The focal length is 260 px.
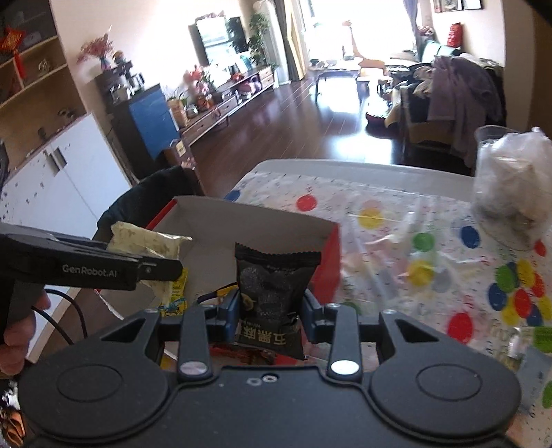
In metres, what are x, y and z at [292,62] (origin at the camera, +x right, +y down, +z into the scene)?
(0.388, -3.042, 3.760)

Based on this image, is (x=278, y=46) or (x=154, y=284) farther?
(x=278, y=46)

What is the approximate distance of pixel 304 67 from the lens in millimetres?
3935

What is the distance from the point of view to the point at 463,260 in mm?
320

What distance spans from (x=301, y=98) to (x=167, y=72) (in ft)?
6.293

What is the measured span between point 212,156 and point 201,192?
6.215ft

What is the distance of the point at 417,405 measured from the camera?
0.130 feet

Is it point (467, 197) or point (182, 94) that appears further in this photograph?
point (182, 94)

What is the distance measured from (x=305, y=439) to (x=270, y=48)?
4692 mm

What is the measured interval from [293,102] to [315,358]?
3569 millimetres

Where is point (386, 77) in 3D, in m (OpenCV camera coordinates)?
(1.654, -2.256, 2.882)

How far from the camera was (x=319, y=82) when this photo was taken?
309.3 cm

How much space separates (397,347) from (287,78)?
4.814 m

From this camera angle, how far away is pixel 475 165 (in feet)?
4.358

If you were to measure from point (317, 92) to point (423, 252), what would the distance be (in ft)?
10.347

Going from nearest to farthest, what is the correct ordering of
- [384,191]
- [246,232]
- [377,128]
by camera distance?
[246,232], [384,191], [377,128]

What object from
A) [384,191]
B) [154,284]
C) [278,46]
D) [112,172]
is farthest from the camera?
[278,46]

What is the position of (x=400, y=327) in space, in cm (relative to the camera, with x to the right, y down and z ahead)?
(4.6, 3.3, 7.9)

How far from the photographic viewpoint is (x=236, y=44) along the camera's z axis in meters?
3.064

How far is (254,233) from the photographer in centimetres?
37.9

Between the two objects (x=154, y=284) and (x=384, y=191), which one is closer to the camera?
(x=154, y=284)

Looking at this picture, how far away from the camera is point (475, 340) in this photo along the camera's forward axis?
0.770 ft

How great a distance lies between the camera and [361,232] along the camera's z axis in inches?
16.11
